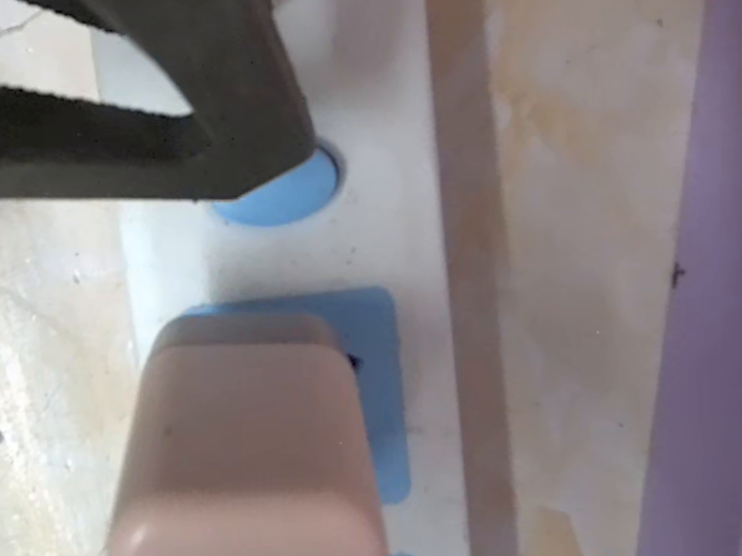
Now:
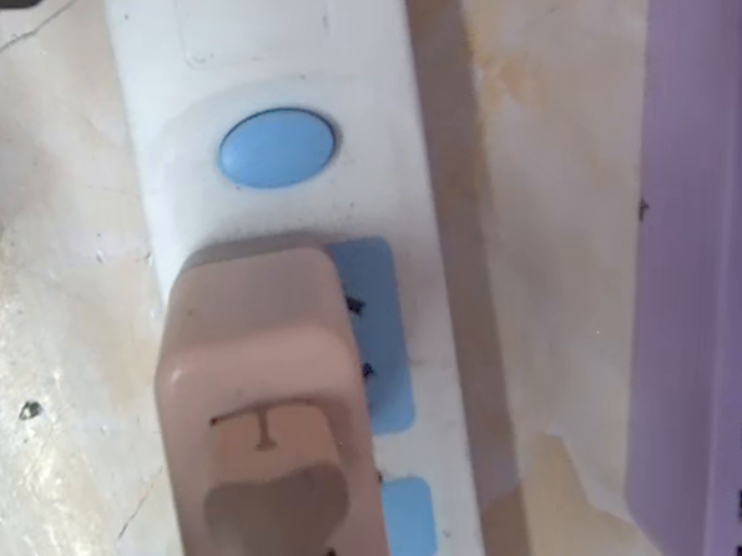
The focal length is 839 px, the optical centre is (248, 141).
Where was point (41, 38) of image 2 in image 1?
[27, 34]
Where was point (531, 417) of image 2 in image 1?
[536, 489]
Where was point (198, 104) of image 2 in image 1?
hidden
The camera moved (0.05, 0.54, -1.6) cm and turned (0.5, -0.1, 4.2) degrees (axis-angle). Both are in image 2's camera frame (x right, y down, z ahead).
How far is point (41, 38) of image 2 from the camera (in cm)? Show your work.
In image 1: (27, 34)
Lens distortion: small, but non-square pixels can throw off triangulation
Depth ~ 17.1 cm
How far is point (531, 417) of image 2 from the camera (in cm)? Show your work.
In image 1: (536, 489)
Lens distortion: small, but non-square pixels can throw off triangulation
Depth ~ 17.8 cm
